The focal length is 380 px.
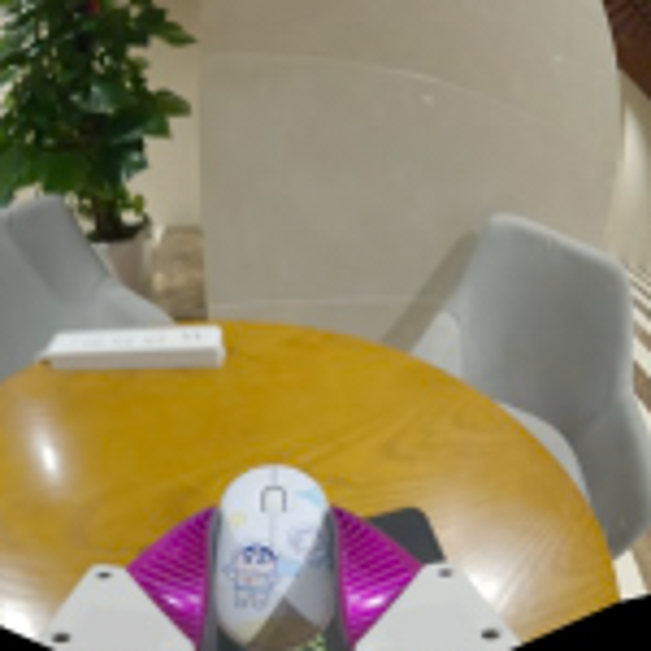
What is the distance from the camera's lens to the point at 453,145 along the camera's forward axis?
858mm

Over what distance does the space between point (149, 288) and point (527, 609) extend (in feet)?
6.346

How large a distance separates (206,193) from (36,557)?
759 mm

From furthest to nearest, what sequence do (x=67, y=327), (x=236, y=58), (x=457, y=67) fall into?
(x=67, y=327) > (x=457, y=67) > (x=236, y=58)

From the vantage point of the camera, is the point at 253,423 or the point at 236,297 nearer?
the point at 253,423

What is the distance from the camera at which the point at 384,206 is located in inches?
35.71

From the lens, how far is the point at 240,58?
63.3cm

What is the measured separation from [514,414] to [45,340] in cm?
130.3

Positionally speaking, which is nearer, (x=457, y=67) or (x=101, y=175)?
(x=457, y=67)

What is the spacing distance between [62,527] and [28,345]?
2.671 ft

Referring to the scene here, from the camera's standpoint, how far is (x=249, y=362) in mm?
458

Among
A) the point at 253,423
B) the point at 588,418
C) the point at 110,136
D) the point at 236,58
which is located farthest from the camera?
the point at 110,136

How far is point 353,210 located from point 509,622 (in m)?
0.863

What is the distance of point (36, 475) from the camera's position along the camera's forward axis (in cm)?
26.9

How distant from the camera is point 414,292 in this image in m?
1.072

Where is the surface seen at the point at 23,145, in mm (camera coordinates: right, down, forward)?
(-950, -642, 831)

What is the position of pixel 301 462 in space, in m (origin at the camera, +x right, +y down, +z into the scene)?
(-0.021, 0.127, 0.339)

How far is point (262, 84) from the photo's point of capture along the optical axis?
680 mm

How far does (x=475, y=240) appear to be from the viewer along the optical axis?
1.025m

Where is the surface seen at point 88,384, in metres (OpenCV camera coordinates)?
(-0.283, 0.065, 0.390)

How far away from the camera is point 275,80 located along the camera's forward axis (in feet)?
2.234

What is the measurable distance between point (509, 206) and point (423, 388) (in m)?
0.819

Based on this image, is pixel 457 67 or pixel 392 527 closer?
pixel 392 527
